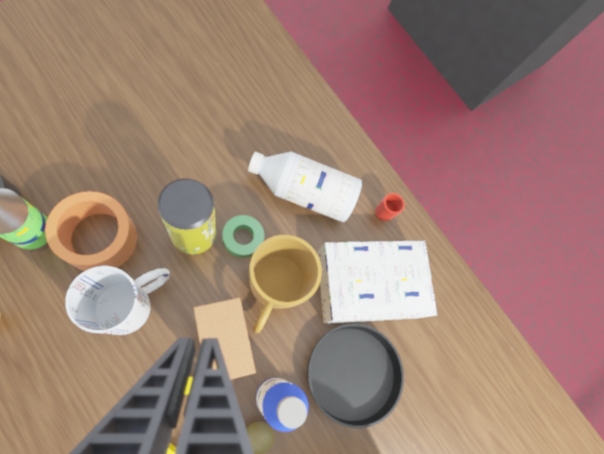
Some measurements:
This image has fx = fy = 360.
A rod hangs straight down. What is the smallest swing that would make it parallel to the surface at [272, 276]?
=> 90°.
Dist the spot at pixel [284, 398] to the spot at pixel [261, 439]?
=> 11.0cm.
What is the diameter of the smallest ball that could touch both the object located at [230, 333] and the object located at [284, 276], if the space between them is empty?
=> 1.7cm.
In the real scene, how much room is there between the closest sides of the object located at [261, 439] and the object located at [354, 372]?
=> 6.8cm.
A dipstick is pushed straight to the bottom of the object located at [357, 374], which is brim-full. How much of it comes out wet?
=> 2.1cm.
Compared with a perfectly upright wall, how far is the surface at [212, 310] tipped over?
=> 90°.
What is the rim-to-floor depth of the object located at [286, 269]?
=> 7.5cm.
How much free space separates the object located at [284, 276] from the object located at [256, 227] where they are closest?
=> 1.0cm.
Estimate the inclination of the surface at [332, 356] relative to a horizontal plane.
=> 0°.
